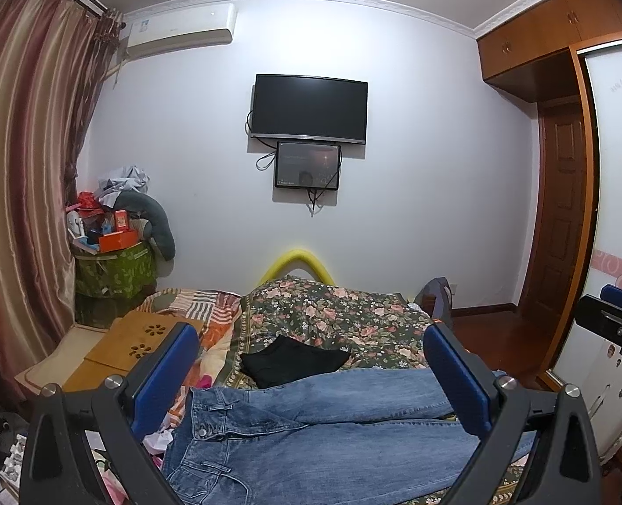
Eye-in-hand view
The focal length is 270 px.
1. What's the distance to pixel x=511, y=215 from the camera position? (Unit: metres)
About 1.89 m
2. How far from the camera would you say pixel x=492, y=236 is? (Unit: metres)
About 1.92 m
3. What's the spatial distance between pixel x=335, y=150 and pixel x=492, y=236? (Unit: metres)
About 1.51 m
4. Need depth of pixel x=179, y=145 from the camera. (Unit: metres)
About 1.57 m
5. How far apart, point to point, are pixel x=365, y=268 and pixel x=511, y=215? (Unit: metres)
About 1.46 m
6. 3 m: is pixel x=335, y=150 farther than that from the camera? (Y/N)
N
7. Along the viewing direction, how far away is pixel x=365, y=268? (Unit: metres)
About 1.89 m
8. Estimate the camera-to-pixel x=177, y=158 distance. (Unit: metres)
About 1.59 m
